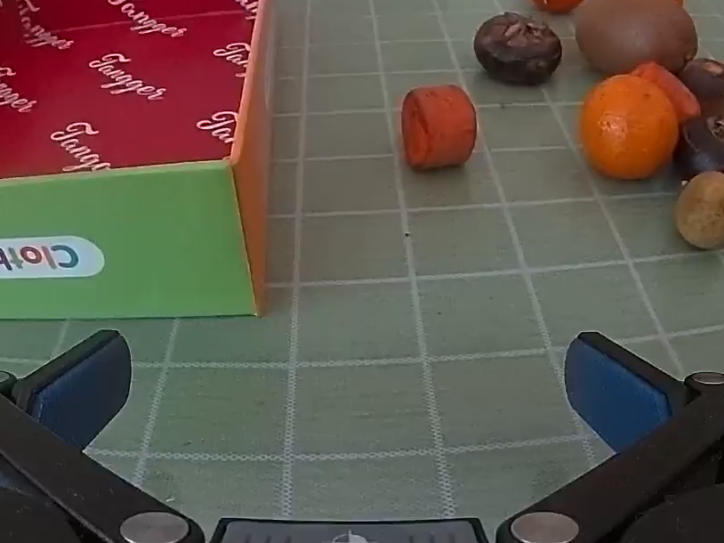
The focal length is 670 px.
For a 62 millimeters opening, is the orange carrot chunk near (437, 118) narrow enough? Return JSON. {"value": true}
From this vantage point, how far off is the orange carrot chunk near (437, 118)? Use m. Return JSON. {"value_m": 0.237}
